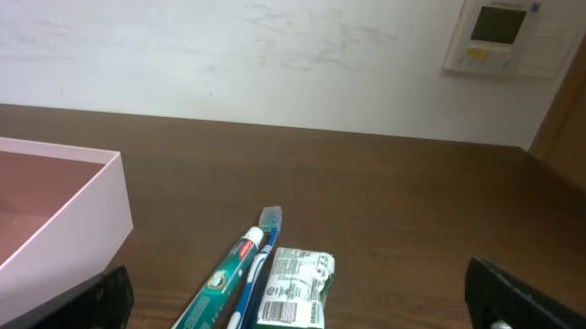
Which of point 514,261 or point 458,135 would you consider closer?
point 514,261

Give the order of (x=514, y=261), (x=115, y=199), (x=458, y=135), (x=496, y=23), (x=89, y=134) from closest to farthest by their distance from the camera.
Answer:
(x=115, y=199) < (x=514, y=261) < (x=89, y=134) < (x=496, y=23) < (x=458, y=135)

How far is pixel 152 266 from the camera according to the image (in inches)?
11.91

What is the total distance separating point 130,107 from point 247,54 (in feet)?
0.789

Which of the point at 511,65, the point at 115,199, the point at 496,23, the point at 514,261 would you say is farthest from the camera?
the point at 511,65

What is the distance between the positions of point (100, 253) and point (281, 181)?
0.790ft

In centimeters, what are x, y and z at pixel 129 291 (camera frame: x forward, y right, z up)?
(8.6, -4.5, -3.5)

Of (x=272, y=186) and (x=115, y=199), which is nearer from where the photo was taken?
(x=115, y=199)

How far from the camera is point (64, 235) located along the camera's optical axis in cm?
22.4

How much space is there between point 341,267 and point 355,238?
0.051m

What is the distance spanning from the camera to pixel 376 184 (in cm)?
48.5

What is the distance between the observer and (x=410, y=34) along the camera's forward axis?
56.1 cm

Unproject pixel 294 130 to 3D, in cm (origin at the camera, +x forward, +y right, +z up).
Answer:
(62.2, 0.4, 6.6)

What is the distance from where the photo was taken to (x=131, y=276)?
86 millimetres

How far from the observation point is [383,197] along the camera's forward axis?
1.492 feet

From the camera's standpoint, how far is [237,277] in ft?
0.919

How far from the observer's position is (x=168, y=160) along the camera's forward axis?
1.545 ft

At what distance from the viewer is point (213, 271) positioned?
0.307 meters

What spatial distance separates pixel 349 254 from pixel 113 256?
0.240 m

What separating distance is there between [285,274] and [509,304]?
0.711 ft

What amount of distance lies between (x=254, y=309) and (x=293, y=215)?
0.149 meters

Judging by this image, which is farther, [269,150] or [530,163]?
[530,163]

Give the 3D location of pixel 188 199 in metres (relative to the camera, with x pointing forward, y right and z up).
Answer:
(0.397, -0.130, -0.044)
